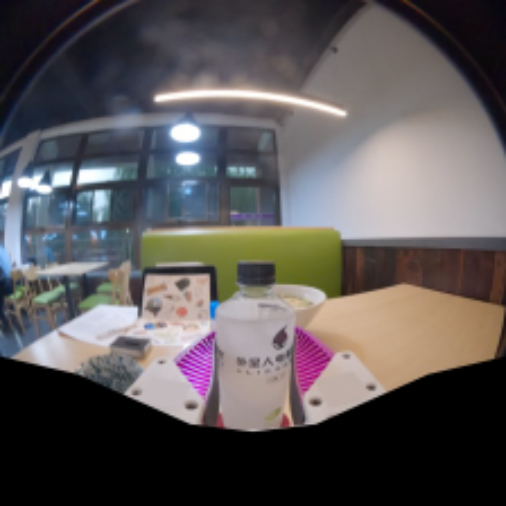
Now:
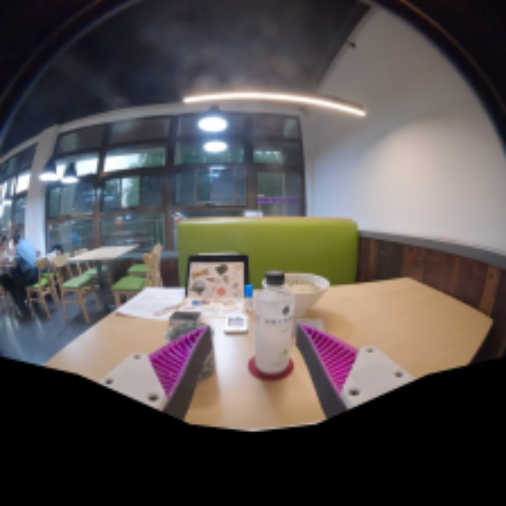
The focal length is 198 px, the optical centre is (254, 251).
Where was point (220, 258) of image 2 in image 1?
[181, 270]
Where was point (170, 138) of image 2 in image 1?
[144, 151]
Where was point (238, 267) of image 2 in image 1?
[203, 281]
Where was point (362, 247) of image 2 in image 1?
[347, 257]
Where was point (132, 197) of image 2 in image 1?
[103, 212]
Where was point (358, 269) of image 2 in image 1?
[343, 282]
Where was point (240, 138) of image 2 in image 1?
[213, 153]
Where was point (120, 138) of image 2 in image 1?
[95, 150]
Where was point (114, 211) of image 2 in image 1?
[85, 225]
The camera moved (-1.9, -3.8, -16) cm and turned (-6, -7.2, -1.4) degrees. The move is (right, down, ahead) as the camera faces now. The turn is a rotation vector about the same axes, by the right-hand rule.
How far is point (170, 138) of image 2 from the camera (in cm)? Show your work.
Match in image 1: (144, 151)
Lens distortion: too large to triangulate
Depth ≈ 267.9 cm
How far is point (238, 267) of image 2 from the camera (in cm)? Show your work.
Match in image 1: (203, 281)
Lens distortion: small
Corrected for the turn = (203, 281) rotated by (6, 7.2, 1.4) degrees = (229, 259)
Disparity in x = 229 − 238 = -9 px, too small to triangulate
Depth ≈ 75.9 cm
